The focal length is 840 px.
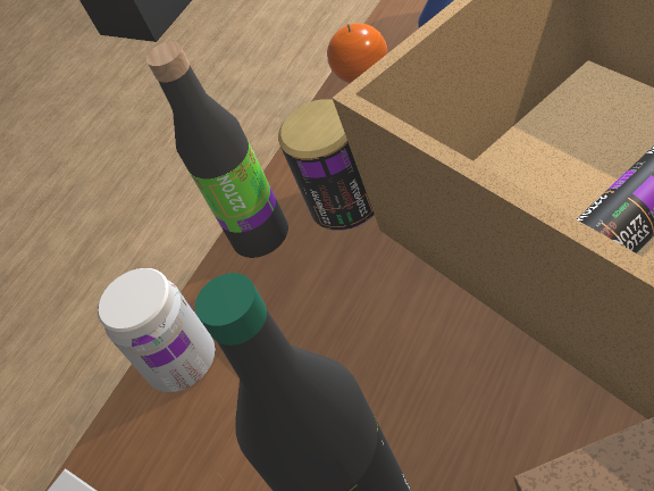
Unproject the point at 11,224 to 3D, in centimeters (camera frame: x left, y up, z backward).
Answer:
(72.8, 4.9, -193.2)

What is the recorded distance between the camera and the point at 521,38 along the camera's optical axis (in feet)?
2.513

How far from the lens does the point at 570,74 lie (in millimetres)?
847

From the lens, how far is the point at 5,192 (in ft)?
6.610

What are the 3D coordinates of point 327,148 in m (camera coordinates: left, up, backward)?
(0.000, 0.084, -0.724)

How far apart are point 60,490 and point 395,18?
636mm

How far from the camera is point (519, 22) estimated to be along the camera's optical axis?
2.468 feet

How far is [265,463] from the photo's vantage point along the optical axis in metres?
0.457

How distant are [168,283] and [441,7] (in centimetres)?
34.4

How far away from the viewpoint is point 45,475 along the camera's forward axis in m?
1.474

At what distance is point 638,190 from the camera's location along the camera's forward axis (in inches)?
26.41

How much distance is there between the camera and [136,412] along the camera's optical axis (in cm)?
74.3

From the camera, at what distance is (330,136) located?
2.397 feet

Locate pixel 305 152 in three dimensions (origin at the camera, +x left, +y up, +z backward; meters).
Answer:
(0.018, 0.081, -0.728)
